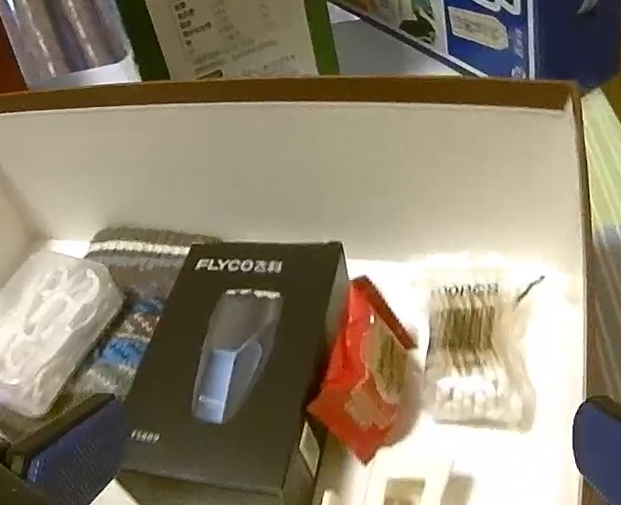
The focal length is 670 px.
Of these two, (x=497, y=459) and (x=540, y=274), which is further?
(x=540, y=274)

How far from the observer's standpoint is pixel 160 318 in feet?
1.020

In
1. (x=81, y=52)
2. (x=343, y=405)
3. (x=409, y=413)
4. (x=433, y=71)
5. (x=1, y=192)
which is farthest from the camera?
(x=81, y=52)

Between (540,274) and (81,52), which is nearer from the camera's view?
(540,274)

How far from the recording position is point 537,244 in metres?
0.318

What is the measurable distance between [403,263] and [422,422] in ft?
0.304

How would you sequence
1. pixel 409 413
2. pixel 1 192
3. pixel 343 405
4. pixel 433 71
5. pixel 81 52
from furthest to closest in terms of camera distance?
1. pixel 81 52
2. pixel 433 71
3. pixel 1 192
4. pixel 409 413
5. pixel 343 405

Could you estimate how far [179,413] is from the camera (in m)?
0.271

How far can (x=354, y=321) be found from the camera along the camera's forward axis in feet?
0.945

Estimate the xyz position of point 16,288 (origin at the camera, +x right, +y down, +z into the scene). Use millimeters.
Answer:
(-160, 20, 347)

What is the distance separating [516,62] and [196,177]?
0.712 feet

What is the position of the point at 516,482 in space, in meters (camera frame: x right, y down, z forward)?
(0.085, 0.097, 0.266)

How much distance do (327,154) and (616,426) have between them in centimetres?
22.7

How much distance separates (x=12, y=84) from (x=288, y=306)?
1.125ft

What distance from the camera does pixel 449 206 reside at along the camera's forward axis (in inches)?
12.54

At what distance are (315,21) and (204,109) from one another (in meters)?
0.138

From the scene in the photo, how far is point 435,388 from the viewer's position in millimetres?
281

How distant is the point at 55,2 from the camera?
1316 millimetres

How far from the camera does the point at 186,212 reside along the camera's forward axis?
1.222 ft

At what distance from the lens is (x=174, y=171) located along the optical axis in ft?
1.151

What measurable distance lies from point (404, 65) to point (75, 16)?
1.081 meters

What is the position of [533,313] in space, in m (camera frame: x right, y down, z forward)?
(0.104, 0.029, 0.308)

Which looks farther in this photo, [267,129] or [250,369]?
[267,129]
